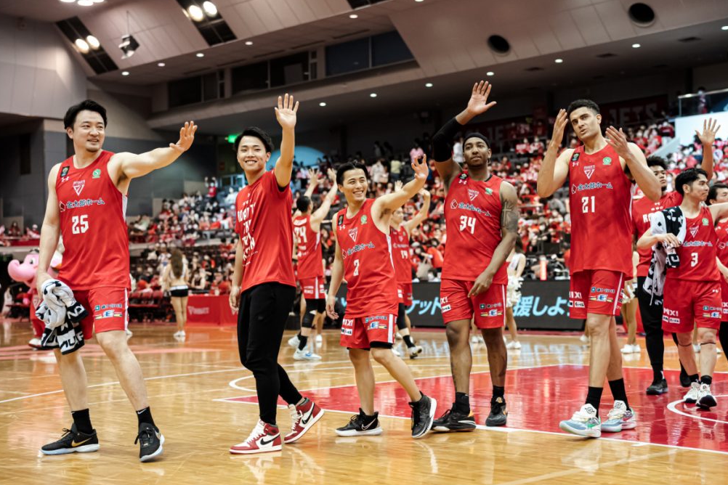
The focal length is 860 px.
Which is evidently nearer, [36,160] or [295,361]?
[295,361]

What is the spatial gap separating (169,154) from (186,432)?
2.29m

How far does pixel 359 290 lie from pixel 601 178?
6.61 feet

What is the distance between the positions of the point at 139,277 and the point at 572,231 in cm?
2643

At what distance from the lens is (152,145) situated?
128 feet

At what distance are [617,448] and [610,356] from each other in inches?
42.3

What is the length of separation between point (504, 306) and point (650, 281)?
2.40m

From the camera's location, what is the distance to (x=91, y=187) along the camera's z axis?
606 centimetres

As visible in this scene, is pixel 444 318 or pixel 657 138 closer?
pixel 444 318

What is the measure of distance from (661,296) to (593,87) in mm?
24644

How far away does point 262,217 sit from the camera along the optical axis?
242 inches

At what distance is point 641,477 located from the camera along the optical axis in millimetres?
4868

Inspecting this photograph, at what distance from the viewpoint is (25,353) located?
15.3m

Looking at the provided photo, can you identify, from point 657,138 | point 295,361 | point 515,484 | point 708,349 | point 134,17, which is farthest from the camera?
point 134,17

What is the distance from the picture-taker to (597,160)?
6548mm

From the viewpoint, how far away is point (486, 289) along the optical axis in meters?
6.58

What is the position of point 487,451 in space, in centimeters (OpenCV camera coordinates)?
(82, 139, 572)

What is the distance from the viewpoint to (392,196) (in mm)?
6567

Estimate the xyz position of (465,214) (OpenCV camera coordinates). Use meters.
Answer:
(0.81, -0.22, 6.86)

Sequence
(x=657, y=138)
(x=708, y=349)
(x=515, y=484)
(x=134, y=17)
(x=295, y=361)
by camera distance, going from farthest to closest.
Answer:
(x=134, y=17), (x=657, y=138), (x=295, y=361), (x=708, y=349), (x=515, y=484)

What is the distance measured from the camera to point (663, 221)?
777 cm

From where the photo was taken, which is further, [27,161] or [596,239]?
[27,161]

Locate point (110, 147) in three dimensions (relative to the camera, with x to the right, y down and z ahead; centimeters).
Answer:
(-1098, -411, 3738)
